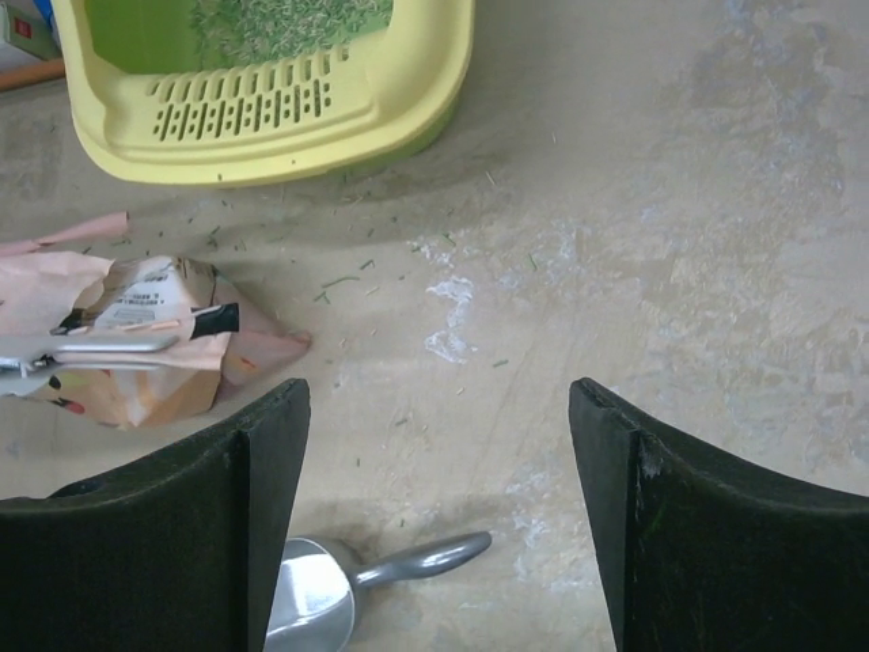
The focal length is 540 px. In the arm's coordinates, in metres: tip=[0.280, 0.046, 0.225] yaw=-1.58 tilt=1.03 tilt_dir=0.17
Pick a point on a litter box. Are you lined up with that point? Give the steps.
Litter box: pixel (160, 116)
Where the gripper would land if lowered straight down: (537, 389)
Gap right in the picture ≈ -0.217 m
Gap up in the picture ≈ 0.172 m
Picture right, in the arm's axes = (cos(yaw), sin(yaw)) = (cos(-1.58), sin(-1.58)) = (-0.009, -1.000)
Picture up, in the arm's axes = (-sin(yaw), cos(yaw)) = (1.000, -0.009)
Move = gap right * picture right + gap up * picture up = -0.217 * (-0.009, -1.000) + 0.172 * (1.000, -0.009) = (0.174, 0.215) m
New position = tip + move = (0.280, 0.046) + (0.174, 0.215) = (0.454, 0.261) m
Length of the move = sqrt(0.174^2 + 0.215^2) = 0.277 m
Lined up (within 0.02 m)? 0.277 >= 0.02, so no
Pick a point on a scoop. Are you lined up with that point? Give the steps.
Scoop: pixel (323, 580)
Where the gripper would land if lowered straight down: (537, 389)
Gap right in the picture ≈ -0.155 m
Gap up in the picture ≈ -0.136 m
Picture right, in the arm's axes = (cos(yaw), sin(yaw)) = (cos(-1.58), sin(-1.58)) = (-0.009, -1.000)
Picture up, in the arm's axes = (-sin(yaw), cos(yaw)) = (1.000, -0.009)
Move = gap right * picture right + gap up * picture up = -0.155 * (-0.009, -1.000) + (-0.136) * (1.000, -0.009) = (-0.135, 0.156) m
New position = tip + move = (0.280, 0.046) + (-0.135, 0.156) = (0.145, 0.202) m
Length of the move = sqrt((-0.135)^2 + 0.156^2) = 0.206 m
Lined up (within 0.02 m)? 0.206 >= 0.02, so no
